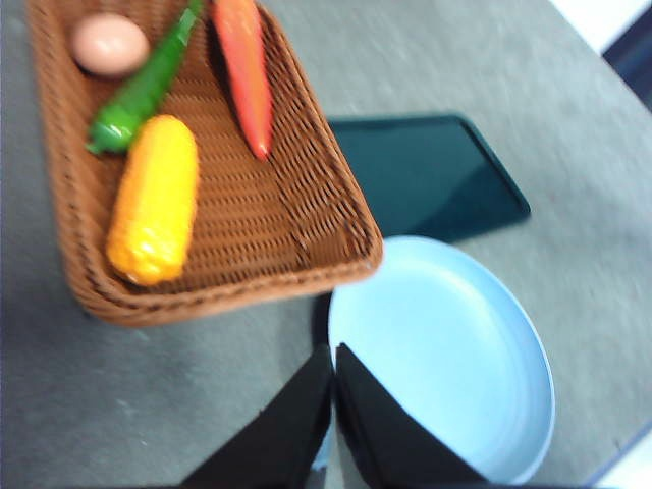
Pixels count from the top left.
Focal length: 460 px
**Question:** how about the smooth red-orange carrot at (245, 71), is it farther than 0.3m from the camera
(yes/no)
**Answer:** Yes

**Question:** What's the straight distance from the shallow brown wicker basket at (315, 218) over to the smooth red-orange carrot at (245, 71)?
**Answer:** 0.143m

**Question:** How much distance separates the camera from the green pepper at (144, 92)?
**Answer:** 0.353m

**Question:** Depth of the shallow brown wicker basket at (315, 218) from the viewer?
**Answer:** 0.367m

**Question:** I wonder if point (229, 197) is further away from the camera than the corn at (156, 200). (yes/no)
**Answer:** Yes

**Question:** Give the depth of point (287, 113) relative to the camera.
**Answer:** 0.401m

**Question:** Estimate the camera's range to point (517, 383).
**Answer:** 0.389m

